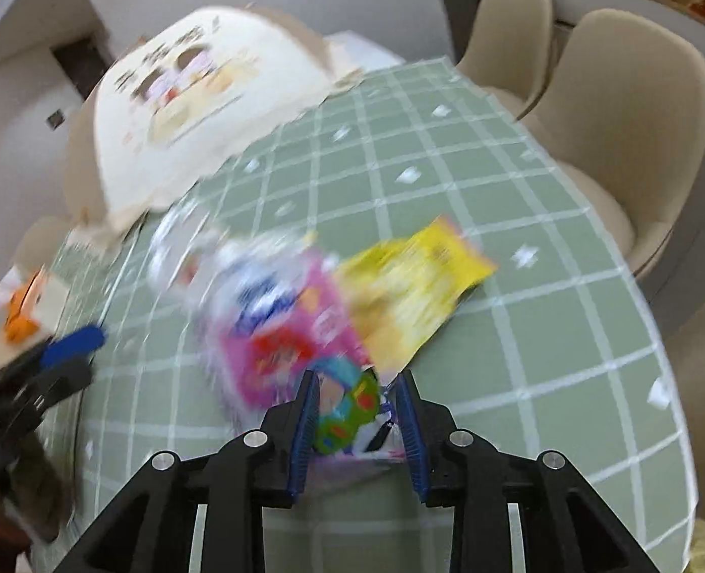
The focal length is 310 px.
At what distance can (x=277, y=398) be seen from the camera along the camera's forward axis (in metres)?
0.114

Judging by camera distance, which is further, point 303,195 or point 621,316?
point 303,195

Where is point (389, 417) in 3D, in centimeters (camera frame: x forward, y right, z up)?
(11.4, 1.5, -5.1)

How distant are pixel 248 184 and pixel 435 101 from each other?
20.9 centimetres

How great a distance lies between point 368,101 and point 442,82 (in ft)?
0.308

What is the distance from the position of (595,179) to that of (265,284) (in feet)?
2.674

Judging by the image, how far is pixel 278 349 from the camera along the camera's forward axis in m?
0.114

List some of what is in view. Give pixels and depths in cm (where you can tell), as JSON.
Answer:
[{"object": "pink printed snack wrapper", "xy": [295, 337], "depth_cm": 11.4}, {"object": "yellow wrapper", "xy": [411, 286]}]

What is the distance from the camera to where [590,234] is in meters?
0.145

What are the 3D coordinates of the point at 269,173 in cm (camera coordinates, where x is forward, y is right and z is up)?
(28.2, -8.1, 11.0)

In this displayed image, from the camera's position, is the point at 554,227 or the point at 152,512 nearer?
the point at 152,512

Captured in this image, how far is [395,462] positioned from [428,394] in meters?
0.034

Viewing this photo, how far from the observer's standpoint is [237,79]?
1.072 ft

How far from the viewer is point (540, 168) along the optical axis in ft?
0.609

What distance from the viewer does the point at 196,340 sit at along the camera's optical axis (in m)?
0.191

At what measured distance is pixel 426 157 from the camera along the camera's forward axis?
225 mm

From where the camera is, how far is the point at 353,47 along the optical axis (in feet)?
1.778

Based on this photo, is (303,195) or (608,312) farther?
(303,195)
